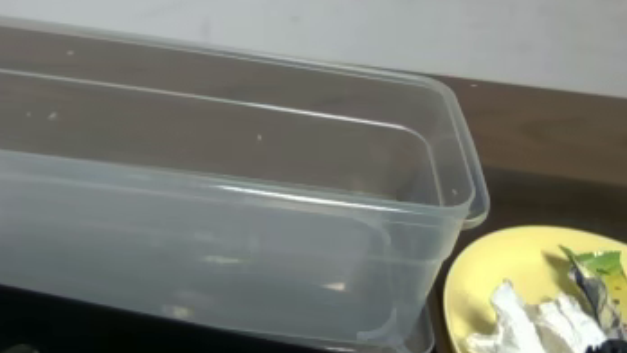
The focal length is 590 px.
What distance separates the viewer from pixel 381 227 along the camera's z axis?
0.251 m

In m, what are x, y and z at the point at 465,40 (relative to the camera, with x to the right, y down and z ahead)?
(0.156, -0.140, 0.599)

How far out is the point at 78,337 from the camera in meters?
0.257

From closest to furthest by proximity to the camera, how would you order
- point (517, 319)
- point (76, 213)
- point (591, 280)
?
point (76, 213)
point (517, 319)
point (591, 280)

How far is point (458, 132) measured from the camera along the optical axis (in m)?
0.293

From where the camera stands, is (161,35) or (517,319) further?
(161,35)

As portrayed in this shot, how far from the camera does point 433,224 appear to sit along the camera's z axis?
0.811 feet

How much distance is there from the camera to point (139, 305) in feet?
0.932

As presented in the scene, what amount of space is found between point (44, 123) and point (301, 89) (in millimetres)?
165

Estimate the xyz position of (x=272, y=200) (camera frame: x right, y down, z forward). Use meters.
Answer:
(-0.017, 0.010, 0.241)

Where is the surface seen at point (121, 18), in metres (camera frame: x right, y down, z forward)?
(-0.190, -0.156, 0.575)

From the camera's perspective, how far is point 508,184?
45.4 centimetres

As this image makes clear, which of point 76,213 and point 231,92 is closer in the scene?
point 76,213

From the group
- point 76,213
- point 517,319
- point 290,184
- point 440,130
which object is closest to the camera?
point 76,213

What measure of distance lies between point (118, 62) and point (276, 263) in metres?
0.166

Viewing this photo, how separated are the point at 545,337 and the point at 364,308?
91 mm

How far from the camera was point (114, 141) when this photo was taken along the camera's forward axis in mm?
376

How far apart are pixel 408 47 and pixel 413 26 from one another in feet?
0.076

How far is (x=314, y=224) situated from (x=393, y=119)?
12.7 cm

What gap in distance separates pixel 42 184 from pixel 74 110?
0.131m

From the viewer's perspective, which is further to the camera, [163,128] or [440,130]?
[163,128]

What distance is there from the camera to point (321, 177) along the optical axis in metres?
0.388

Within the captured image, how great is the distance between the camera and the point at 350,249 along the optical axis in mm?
259
